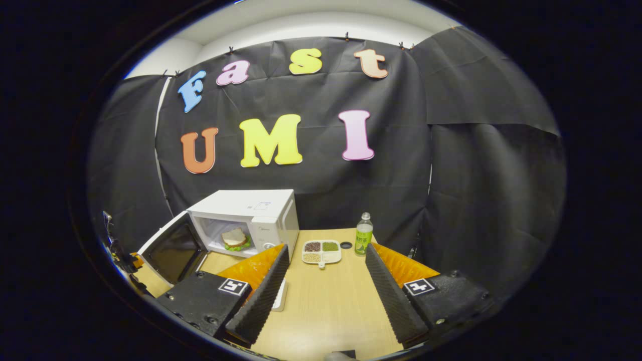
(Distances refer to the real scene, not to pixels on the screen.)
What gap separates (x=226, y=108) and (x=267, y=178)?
0.564 m

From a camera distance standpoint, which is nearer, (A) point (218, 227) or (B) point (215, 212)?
(B) point (215, 212)

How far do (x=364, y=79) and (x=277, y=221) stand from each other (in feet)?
2.980

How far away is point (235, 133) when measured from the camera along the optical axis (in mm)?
792

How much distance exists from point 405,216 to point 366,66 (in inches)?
41.33

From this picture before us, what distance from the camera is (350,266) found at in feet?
1.760

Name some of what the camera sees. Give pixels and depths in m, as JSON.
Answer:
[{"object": "microwave", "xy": [261, 215], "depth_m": 0.476}, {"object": "bottle", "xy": [363, 234], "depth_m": 0.547}]

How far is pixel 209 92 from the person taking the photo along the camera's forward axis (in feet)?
2.253

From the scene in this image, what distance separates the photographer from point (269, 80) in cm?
72.1

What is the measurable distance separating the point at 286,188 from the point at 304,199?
124 mm

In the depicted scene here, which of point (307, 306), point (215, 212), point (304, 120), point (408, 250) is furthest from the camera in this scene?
point (408, 250)

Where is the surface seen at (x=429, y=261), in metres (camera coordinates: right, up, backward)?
(0.697, -0.569, -0.761)

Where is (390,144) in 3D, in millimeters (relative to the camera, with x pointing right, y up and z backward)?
(363, 240, -786)

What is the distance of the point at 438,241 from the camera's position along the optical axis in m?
0.709

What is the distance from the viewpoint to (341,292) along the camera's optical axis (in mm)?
413

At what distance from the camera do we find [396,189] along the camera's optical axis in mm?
839

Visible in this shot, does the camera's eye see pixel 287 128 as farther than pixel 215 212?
Yes

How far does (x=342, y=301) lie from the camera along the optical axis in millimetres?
371
